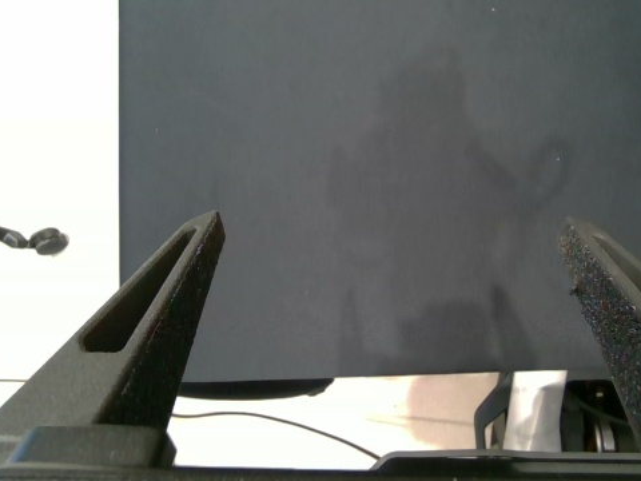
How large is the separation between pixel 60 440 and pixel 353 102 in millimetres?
307

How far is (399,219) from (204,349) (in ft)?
0.596

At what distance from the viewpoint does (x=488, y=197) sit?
0.979 ft

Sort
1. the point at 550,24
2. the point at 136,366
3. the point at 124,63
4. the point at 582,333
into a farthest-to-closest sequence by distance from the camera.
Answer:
1. the point at 124,63
2. the point at 550,24
3. the point at 582,333
4. the point at 136,366

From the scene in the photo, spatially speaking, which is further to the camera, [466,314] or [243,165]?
[243,165]

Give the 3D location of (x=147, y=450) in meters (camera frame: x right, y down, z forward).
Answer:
(-0.024, 0.030, 0.063)

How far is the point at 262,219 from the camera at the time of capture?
343mm

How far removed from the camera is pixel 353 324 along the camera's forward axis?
316 mm

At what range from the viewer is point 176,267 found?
0.335 ft

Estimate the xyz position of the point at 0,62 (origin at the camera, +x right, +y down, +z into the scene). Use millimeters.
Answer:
(-306, -171, 439)

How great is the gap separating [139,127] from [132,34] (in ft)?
0.284

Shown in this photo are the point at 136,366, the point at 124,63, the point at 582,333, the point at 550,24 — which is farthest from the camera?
the point at 124,63

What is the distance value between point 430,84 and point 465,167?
0.225 ft

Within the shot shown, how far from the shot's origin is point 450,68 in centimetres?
31.4

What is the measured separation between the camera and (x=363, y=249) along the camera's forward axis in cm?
31.9

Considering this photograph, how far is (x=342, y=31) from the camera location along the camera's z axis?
0.340 metres

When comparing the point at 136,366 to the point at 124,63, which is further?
the point at 124,63

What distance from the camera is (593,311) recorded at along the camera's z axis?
0.103 m

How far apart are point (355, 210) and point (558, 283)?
5.92 inches

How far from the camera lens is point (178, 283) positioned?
97 mm

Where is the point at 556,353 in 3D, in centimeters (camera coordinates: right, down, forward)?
(15.7, 7.5, 27.6)

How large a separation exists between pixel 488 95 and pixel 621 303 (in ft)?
0.829

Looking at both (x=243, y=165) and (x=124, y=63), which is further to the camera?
(x=124, y=63)
